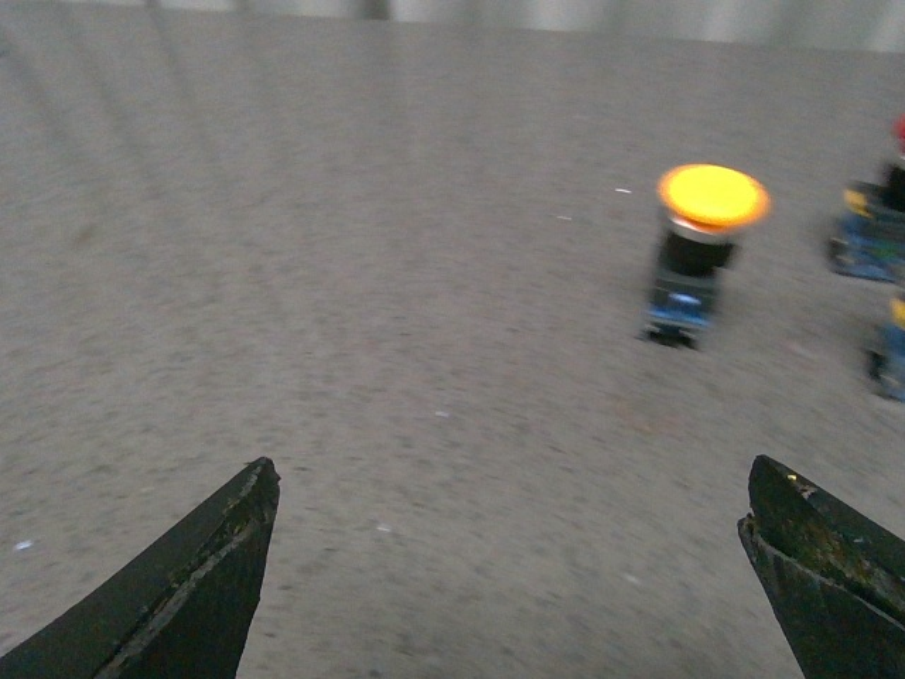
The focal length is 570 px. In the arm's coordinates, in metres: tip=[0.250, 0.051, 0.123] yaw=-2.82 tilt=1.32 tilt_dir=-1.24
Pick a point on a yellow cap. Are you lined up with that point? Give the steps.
Yellow cap: pixel (717, 198)
Spot straight below the gripper: (487, 667)
Error right in the picture ≈ 0.100 m
Error up in the picture ≈ 0.151 m
Picture right, in the arm's axes = (cos(yaw), sin(yaw)) = (cos(-2.82), sin(-2.82)) = (-0.949, -0.316)
Picture up, in the arm's axes = (-sin(yaw), cos(yaw)) = (0.316, -0.949)
Move = error right × picture right + error up × picture up = 0.100 × (-0.949, -0.316) + 0.151 × (0.316, -0.949) = (-0.047, -0.175) m
Goal = tip + move = (0.250, 0.051) + (-0.047, -0.175) = (0.203, -0.124) m
Distance to move = √((-0.047)² + (-0.175)²) = 0.181 m
Lined up (within 0.02 m)? 0.181 ≥ 0.02, so no
